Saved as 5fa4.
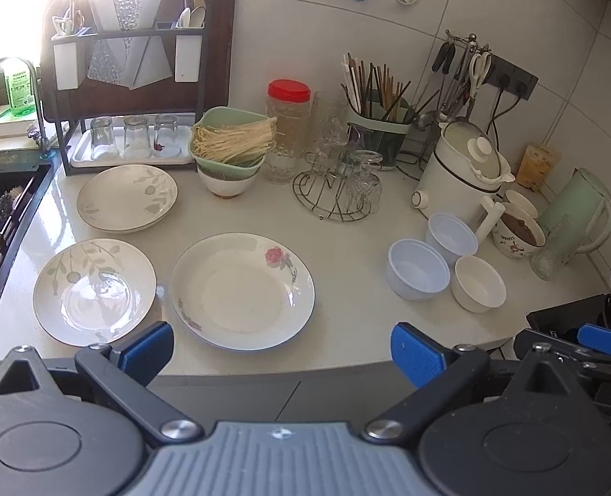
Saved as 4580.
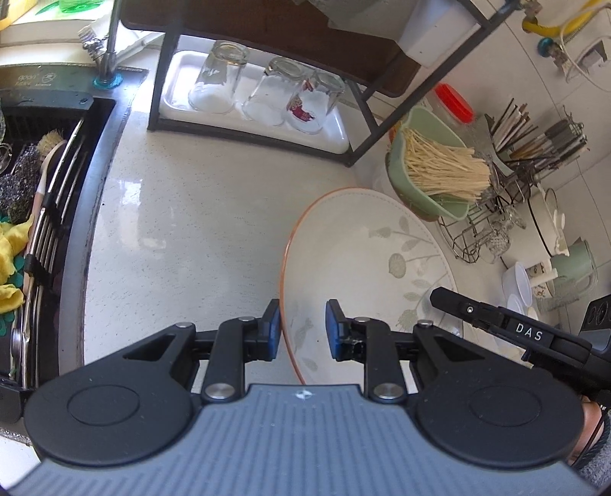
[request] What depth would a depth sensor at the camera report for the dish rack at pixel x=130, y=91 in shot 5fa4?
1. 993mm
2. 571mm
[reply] 2
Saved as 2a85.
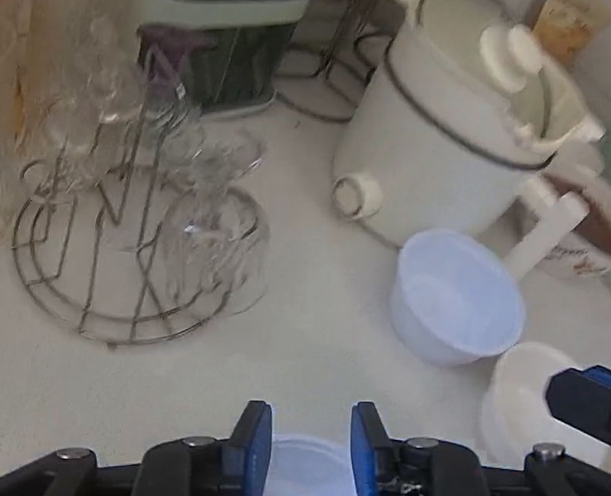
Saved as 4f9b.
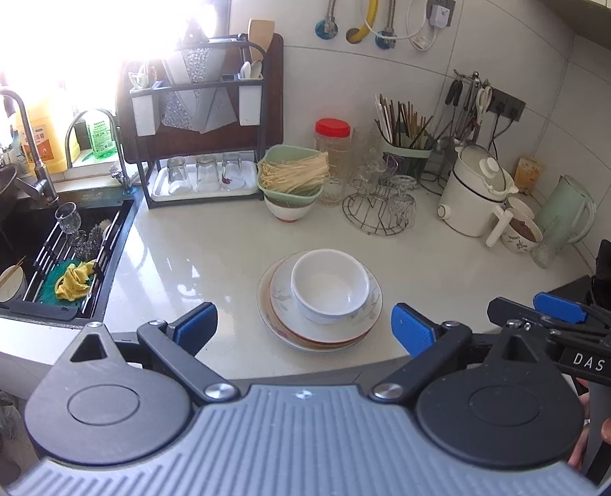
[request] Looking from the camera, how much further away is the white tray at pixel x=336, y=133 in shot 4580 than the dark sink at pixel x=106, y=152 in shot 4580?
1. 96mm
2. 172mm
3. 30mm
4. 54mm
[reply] 2
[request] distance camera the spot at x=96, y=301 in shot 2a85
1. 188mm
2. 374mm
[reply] 2
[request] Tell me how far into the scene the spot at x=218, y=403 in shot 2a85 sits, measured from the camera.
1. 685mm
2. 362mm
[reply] 2
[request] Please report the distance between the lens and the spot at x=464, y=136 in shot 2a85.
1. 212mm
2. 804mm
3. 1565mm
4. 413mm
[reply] 4
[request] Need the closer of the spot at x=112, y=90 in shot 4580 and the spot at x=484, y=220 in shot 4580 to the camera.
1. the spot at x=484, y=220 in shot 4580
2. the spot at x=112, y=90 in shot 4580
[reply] 2
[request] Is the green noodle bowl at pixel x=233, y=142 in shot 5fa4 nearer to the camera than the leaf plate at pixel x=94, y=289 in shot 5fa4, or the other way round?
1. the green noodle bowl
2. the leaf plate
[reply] 2
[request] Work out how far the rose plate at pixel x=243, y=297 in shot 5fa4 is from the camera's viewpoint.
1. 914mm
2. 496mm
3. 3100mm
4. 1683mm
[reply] 2
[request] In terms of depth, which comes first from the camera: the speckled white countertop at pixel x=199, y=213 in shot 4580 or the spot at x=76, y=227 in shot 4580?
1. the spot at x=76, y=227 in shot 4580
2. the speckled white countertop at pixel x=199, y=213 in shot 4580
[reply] 1
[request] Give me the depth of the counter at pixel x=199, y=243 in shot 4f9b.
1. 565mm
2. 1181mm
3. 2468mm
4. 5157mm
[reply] 1
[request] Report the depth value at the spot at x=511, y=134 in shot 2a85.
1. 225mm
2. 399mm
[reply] 2
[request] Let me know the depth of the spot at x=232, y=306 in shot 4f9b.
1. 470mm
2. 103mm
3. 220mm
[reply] 1
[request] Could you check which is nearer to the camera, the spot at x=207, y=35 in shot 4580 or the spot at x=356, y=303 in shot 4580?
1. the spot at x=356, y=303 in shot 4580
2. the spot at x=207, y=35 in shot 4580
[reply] 1
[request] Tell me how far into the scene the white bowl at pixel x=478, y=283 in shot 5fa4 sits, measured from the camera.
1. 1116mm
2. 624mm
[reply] 2
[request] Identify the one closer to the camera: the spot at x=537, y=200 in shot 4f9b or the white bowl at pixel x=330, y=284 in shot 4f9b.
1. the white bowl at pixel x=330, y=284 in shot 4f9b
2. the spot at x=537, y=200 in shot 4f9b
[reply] 1
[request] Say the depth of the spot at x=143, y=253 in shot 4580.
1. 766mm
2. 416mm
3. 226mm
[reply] 3
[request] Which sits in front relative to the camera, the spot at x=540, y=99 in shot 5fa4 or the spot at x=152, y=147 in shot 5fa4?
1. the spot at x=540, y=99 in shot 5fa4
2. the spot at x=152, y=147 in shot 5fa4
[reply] 2
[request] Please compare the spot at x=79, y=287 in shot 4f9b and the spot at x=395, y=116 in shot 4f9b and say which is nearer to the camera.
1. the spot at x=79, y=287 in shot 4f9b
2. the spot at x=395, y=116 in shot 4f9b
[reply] 1
